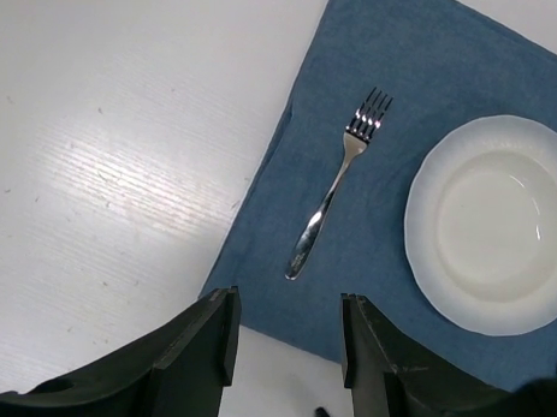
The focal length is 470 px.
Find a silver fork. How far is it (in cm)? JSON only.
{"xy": [360, 130], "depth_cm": 44.5}
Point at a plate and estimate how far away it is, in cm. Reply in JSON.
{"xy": [502, 215], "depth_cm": 47.3}
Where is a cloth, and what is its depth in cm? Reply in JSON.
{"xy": [454, 67], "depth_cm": 46.0}
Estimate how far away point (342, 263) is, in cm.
44.7
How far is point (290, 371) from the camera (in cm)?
44.4
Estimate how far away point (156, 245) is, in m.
0.416
